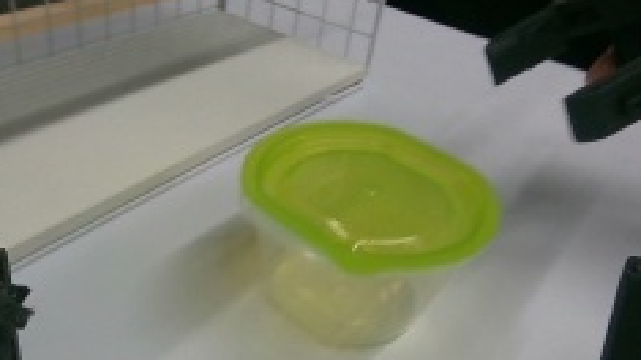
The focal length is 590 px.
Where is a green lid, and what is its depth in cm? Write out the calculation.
Location: (383, 203)
Edge pixels: (260, 144), (475, 251)
Apparent size = sqrt((475 - 260)^2 + (251 - 144)^2) = 240 px
Physical size: about 9.9 cm
Distance from the camera = focal length * physical size / apparent size = 590 * 9.9 / 240 = 24.3 cm
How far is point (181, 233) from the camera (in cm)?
30.6
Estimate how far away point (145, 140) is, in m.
0.344
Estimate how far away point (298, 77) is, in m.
0.436
